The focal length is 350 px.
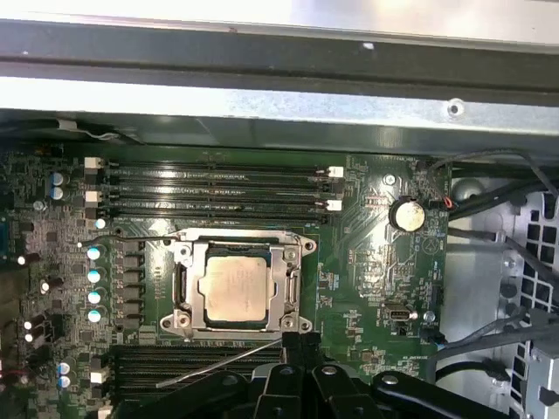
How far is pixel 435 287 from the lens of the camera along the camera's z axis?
0.24 meters

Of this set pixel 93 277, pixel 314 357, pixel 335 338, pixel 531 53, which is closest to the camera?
pixel 531 53

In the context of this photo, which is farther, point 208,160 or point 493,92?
point 208,160

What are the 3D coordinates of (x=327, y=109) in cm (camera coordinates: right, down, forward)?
(1.2, -2.4, 8.0)

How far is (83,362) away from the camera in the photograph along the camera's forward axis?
0.762 feet

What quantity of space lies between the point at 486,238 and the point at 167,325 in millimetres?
237

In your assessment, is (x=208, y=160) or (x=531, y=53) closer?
(x=531, y=53)

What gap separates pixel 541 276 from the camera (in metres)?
0.23

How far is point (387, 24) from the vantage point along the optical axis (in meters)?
0.24

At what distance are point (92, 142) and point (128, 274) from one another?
87 mm

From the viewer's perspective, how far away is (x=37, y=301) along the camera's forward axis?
0.23 metres

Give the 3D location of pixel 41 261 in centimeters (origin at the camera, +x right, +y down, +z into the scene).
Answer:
(-15.5, 3.2, 22.5)

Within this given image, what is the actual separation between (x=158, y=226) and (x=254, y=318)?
8.7 centimetres

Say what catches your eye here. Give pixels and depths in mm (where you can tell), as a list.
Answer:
- cpu cover (286,281): 229 mm
- thin locking lever (218,364)
- green motherboard (367,288): 239 mm

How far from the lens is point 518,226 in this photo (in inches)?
10.05

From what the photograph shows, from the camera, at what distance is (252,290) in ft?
0.74

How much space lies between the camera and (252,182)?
226 mm

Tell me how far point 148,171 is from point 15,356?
151 millimetres
